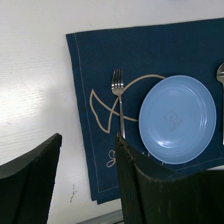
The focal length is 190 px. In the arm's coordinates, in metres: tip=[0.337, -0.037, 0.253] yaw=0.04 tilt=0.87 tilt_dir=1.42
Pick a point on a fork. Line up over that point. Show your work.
Fork: at (118, 95)
Spot straight below the gripper: (65, 119)
Error right in the image ~ 0.113 m
Error up in the image ~ 0.054 m
Image right, in the arm's axes = (cos(yaw), sin(yaw)) = (cos(0.04), sin(0.04)) = (0.999, 0.040)
Image up, in the arm's axes = (-sin(yaw), cos(yaw)) = (-0.040, 0.999)
Move = error right * image right + error up * image up = 0.113 * (0.999, 0.040) + 0.054 * (-0.040, 0.999) = (0.111, 0.058) m
Goal = tip + move = (0.337, -0.037) + (0.111, 0.058) = (0.448, 0.021) m
Length of the move = sqrt(0.111**2 + 0.058**2) = 0.125 m
Lined up before the move (within 0.02 m)? 0.125 >= 0.02, so no
